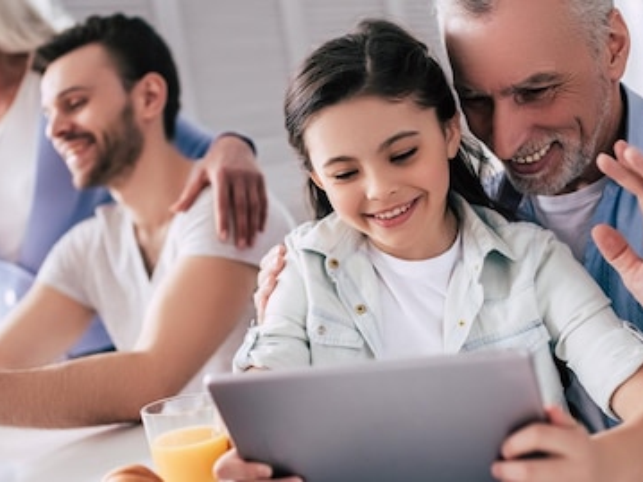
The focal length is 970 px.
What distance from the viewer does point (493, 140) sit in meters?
1.31

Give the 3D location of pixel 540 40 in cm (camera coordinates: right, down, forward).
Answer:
(28, -26, 128)

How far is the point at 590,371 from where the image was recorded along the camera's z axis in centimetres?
107

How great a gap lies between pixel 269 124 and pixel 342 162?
1448 mm

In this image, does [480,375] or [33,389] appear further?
[33,389]

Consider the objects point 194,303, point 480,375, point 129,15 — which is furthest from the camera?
point 129,15

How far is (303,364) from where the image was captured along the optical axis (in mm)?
1185

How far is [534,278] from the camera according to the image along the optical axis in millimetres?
1162

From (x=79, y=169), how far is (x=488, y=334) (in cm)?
134

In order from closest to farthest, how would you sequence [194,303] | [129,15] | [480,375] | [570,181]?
[480,375], [570,181], [194,303], [129,15]

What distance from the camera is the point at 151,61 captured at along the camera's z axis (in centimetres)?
232

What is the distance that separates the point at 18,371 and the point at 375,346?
69cm

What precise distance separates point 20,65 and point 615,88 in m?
1.56

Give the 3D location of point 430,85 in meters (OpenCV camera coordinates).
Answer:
(0.13, -0.19, 1.17)

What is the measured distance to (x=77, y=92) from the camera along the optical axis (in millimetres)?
2165

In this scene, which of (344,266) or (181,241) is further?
(181,241)

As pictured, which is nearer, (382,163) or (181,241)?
(382,163)

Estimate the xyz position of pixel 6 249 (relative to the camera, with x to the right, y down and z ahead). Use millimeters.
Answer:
(-805, 23, 2420)

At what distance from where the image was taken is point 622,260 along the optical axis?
114 centimetres

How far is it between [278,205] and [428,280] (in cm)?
96

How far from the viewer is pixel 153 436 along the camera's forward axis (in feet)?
3.89

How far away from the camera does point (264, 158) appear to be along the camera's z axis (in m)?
2.47

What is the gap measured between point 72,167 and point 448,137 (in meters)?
1.28
